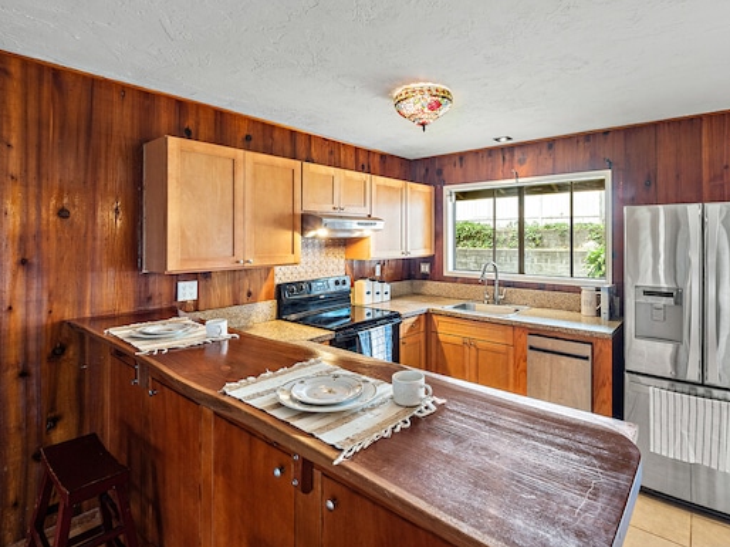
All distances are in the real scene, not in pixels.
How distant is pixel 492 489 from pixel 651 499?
244 cm

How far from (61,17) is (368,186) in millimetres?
2254

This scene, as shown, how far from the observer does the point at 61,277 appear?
233cm

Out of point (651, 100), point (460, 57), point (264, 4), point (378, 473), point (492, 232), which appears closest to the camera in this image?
point (378, 473)

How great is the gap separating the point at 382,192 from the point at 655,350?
7.93 feet

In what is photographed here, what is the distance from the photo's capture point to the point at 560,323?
2.93m

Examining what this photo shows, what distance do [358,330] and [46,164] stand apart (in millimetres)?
2044

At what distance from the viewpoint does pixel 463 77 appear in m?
2.14

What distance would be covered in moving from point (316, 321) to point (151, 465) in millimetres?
1445

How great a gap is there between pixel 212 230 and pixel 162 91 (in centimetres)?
90

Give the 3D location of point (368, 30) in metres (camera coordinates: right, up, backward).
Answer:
(0.02, 1.04, -1.69)

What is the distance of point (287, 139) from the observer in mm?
3254

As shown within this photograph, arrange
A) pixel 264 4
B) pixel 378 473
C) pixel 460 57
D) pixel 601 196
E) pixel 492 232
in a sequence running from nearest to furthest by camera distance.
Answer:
pixel 378 473 < pixel 264 4 < pixel 460 57 < pixel 601 196 < pixel 492 232

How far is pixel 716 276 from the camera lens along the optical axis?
2183 mm

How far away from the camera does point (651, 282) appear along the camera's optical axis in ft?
7.92

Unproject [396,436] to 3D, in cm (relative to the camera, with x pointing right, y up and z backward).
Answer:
(9, -41, -105)

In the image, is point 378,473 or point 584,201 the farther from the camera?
point 584,201

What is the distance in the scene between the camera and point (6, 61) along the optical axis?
6.87ft

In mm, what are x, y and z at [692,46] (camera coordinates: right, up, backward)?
(1523, 1056, -1711)

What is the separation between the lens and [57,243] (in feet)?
7.55

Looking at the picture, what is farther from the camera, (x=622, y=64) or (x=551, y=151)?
(x=551, y=151)

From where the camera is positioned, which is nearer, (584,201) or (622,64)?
(622,64)

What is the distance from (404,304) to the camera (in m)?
3.80
